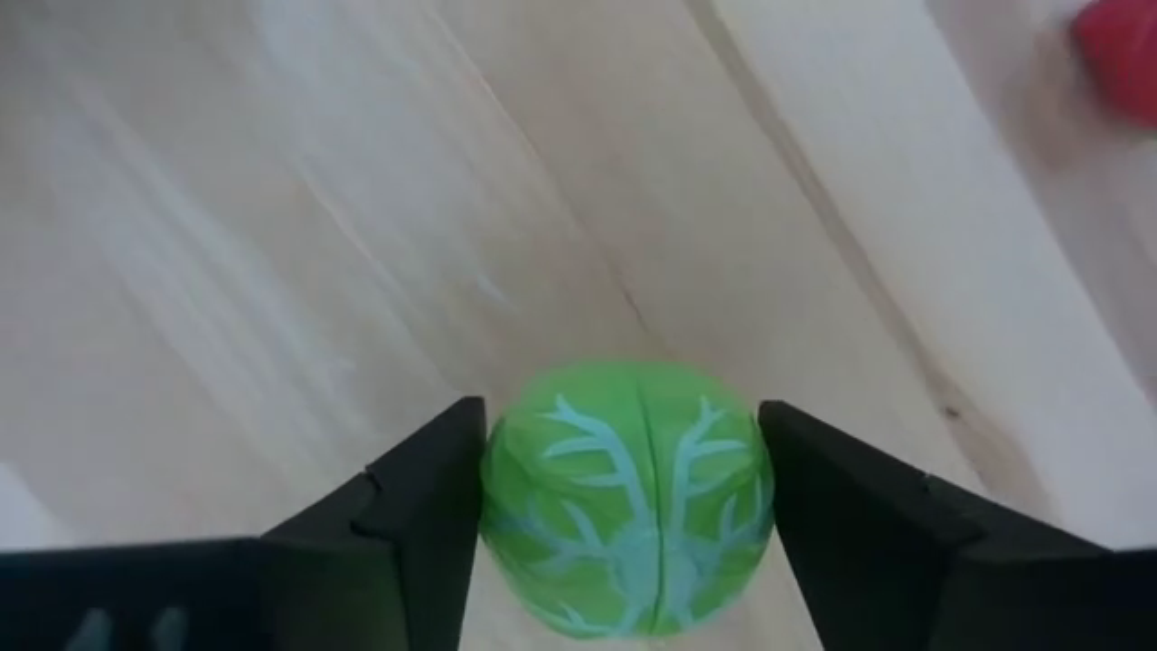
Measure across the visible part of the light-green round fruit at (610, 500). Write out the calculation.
Physical size ≈ 4.7 cm
Edge pixels: (483, 500), (772, 500)
Apparent size = 772 - 483 = 289 px
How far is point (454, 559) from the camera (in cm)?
7.8
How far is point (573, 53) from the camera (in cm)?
13.4
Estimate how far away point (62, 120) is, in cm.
12.9
